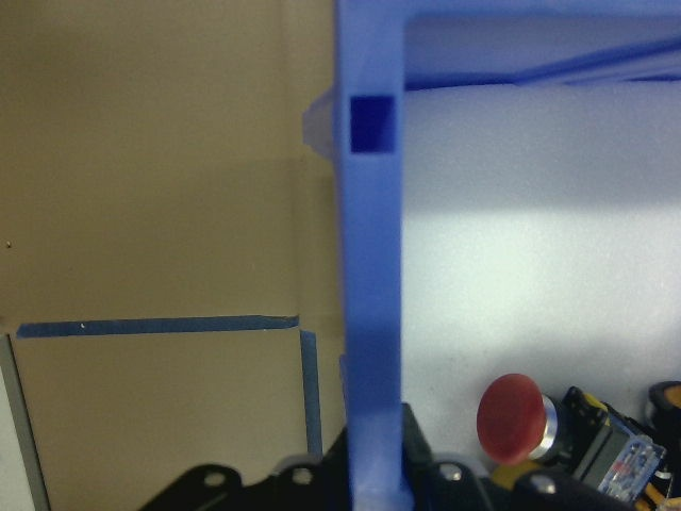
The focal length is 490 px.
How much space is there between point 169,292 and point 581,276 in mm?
249

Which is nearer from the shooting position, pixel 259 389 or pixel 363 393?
pixel 363 393

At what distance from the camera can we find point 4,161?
0.284 m

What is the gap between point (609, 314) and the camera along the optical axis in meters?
0.298

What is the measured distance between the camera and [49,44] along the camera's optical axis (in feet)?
0.886

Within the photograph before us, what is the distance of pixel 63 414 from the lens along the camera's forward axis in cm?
32.7

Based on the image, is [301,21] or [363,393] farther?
[301,21]

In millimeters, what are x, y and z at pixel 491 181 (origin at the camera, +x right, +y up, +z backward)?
(79, 40, -266)

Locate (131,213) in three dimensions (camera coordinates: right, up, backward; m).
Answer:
(-0.128, 0.025, -0.296)

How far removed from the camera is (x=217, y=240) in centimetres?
30.2

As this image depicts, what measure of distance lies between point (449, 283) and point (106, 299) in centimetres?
21.1

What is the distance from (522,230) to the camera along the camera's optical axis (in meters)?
0.276

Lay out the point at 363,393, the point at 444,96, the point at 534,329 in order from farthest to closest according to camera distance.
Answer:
1. the point at 534,329
2. the point at 444,96
3. the point at 363,393

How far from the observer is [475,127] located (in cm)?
25.6

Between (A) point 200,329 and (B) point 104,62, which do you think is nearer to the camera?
(B) point 104,62

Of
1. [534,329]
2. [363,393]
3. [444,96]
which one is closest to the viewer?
[363,393]

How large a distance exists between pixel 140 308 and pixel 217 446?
109 millimetres

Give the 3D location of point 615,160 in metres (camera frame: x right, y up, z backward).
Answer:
(0.148, 0.052, -0.269)

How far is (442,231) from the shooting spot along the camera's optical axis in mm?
271

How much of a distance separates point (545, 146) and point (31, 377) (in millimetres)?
346

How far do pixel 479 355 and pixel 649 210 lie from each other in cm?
12.7

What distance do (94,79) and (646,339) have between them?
36.3 cm

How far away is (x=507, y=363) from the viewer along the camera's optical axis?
299 millimetres
